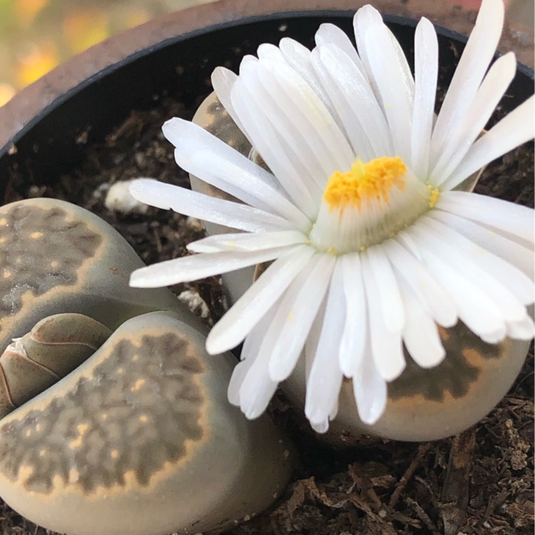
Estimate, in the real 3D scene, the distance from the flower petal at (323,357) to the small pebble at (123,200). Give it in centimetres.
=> 7.3 centimetres
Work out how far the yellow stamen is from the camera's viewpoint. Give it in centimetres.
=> 8.7 centimetres
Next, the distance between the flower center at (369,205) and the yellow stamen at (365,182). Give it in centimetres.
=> 0.2 centimetres
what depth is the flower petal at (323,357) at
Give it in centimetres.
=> 8.5 centimetres
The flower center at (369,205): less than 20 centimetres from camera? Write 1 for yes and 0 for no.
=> 1
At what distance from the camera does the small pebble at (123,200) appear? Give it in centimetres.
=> 15.2 centimetres
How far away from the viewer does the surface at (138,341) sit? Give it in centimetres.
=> 10.1 centimetres
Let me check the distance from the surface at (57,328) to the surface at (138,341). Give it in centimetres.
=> 0.8 centimetres
